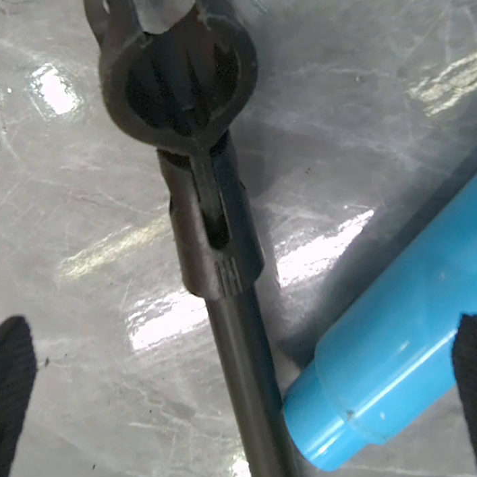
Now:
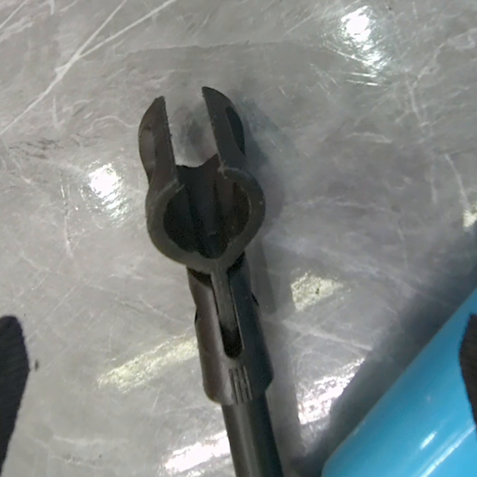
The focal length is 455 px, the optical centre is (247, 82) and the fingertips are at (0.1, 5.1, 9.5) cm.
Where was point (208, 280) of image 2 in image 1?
[186, 162]
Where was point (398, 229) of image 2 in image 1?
[403, 96]
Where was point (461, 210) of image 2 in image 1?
out of view
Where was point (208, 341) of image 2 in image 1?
[188, 233]
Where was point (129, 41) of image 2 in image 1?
out of view
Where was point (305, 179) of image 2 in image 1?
[296, 44]
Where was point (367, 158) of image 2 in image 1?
[371, 15]
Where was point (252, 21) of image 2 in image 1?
out of view
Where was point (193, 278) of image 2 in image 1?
[167, 162]
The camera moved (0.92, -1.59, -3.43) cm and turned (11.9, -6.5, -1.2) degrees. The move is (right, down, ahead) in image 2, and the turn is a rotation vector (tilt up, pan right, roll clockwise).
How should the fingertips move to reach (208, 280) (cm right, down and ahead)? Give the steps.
Same point in image 1: (186, 162)
Lens distortion: small
Without the rotation = (186, 162) rotated by (-11.9, 6.5, 1.2) degrees = (233, 263)
Disparity in x = 233 - 208 = 25 px
Pixels from centre = 233 - 247 = -14 px
Depth = (focal length * move right - pixels from centre * move ahead) / disparity = (455 * 0.92 - (-14) * (-3.43)) / 25 = (418.6 - 48.02) / 25 = 370.58 / 25 = 14.8 cm
Right of the camera: about -1.3 cm
Down from the camera: about 6.0 cm
Offset = (right, down, depth) - fingertips = (-1.3, 6.0, 14.8) - (0.1, 5.1, 9.5) = (-1.4, 0.9, 5.3) cm
Would closing now pinch that exact spot? no
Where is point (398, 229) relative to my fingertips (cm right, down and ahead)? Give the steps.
Same point in image 1: (403, 96)
Lens distortion: small
Without the rotation = (403, 96) rotated by (-11.9, 6.5, 1.2) degrees = (468, 200)
Disparity in x = 468 - 398 = 70 px
Pixels from centre = 468 - 247 = 221 px
Depth = (focal length * move right - pixels from centre * move ahead) / disparity = (455 * 0.92 - 221 * (-3.43)) / 70 = (418.6 - (-758.03)) / 70 = 1176.63 / 70 = 16.8 cm
Right of the camera: about 5.6 cm
Down from the camera: about 5.1 cm
Offset = (right, down, depth) - fingertips = (5.6, 5.1, 16.8) - (0.1, 5.1, 9.5) = (5.5, 0.0, 7.3) cm
Would closing now pinch that exact spot? no
